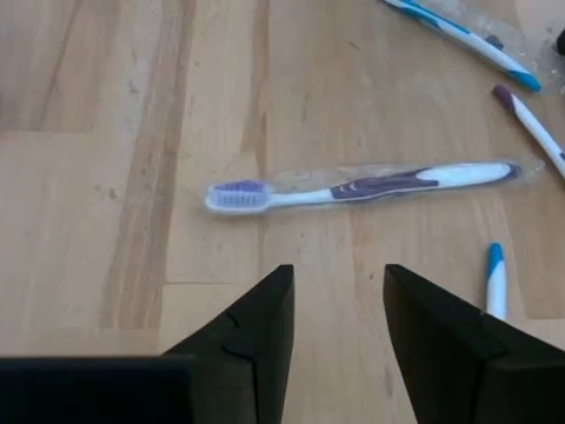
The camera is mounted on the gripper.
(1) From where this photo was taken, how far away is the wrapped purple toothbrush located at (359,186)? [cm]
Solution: 21 centimeters
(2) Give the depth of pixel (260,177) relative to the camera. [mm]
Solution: 209 millimeters
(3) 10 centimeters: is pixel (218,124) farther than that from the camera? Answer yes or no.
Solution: yes
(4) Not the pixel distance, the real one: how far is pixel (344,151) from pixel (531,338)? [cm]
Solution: 17 centimeters
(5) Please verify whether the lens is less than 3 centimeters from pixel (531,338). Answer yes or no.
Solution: no
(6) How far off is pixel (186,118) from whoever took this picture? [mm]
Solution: 219 millimeters
